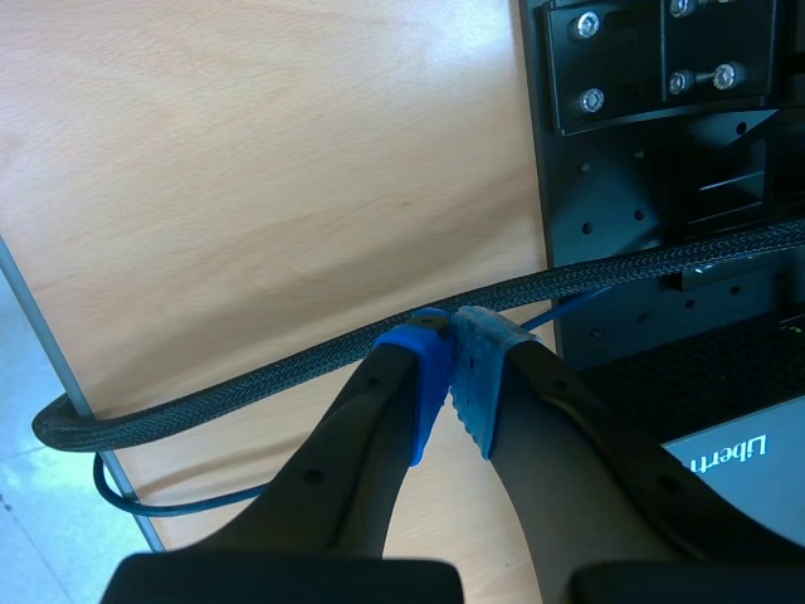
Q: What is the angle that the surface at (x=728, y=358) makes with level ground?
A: About 88°
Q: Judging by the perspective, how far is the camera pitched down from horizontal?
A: About 67°
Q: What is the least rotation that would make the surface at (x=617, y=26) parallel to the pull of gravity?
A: About 83°
